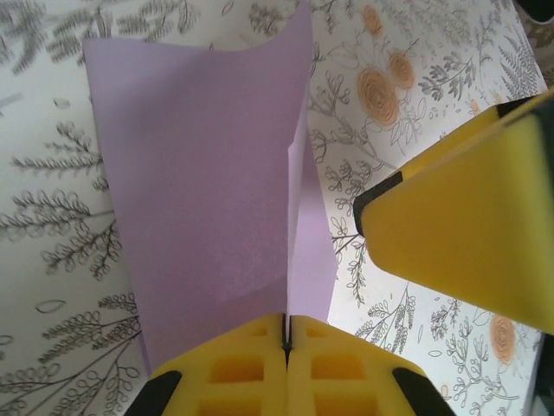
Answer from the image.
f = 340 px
From the hand's current position, the purple paper located at 208,191 is to the left.
In the end effector frame, the vertical misalignment between the approach axis and the purple paper located at 208,191 is 0.02 m up.
Ignoring sideways offset, the purple paper located at 208,191 is ahead of the fingertips along the approach axis by 0.05 m.
